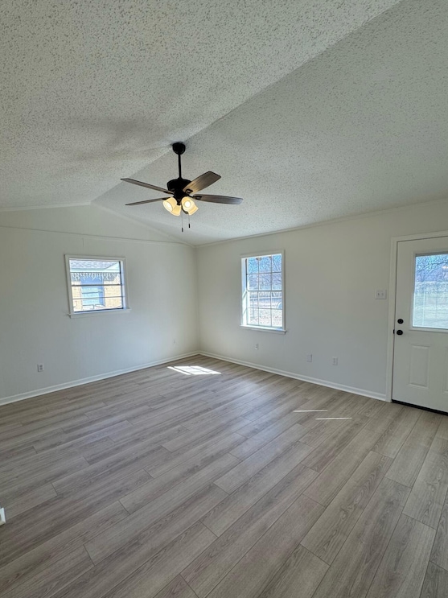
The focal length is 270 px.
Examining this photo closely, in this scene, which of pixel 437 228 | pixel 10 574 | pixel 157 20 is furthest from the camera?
pixel 437 228

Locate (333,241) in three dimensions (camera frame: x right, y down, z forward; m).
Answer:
(1.57, -0.80, 3.88)

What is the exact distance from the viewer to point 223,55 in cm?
145

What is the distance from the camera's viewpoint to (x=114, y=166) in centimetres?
280

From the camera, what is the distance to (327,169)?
2.71 meters

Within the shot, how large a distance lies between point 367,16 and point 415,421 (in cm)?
342

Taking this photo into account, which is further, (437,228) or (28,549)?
(437,228)

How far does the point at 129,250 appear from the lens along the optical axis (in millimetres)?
5023

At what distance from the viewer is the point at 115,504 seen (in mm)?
1861

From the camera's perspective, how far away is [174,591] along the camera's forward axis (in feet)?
4.22

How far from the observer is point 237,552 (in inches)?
58.2

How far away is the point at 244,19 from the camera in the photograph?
1.24 meters

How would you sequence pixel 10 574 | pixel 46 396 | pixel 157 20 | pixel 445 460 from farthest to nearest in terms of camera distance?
pixel 46 396 → pixel 445 460 → pixel 10 574 → pixel 157 20

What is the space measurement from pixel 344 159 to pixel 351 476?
2.73 m

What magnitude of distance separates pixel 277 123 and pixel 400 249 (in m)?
2.19

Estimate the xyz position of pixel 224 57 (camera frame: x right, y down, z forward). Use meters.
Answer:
(0.00, -1.24, 1.46)

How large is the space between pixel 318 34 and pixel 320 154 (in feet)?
3.95

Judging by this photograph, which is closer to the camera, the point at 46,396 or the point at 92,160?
the point at 92,160

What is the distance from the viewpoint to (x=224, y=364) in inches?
210

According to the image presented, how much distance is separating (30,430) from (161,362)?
8.85 ft

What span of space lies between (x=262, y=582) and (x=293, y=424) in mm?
1672

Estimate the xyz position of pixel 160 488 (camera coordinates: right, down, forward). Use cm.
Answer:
(-49, 148, 199)

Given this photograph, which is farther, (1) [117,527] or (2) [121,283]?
(2) [121,283]
